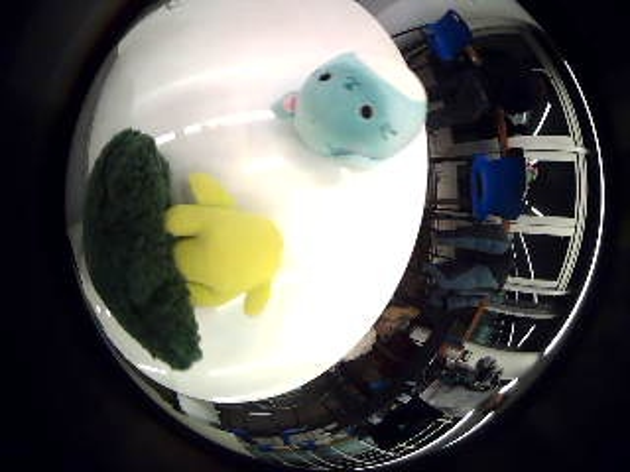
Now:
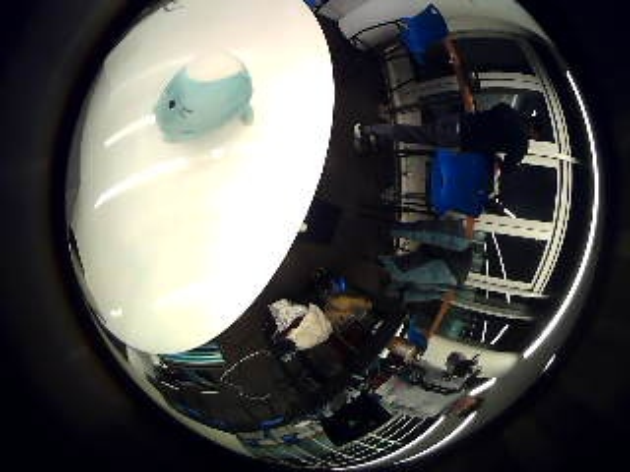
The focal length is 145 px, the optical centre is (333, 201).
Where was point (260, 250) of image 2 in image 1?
[387, 279]
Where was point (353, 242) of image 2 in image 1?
hidden
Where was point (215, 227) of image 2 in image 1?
[356, 265]
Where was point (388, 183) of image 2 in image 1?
hidden
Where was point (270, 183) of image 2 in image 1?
[399, 211]
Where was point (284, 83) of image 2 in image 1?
hidden
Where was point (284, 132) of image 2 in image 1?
[404, 158]
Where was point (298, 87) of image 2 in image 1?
hidden
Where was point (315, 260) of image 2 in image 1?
hidden
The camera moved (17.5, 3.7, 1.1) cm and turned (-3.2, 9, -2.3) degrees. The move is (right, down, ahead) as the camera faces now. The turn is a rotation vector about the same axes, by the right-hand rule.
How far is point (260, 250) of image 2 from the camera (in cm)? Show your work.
In image 1: (387, 279)
Lens distortion: too large to triangulate
Depth by eye ≈ 22.6 cm
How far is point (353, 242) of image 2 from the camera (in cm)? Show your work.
In image 1: hidden, so can't triangulate
Depth by eye ≈ 144.5 cm
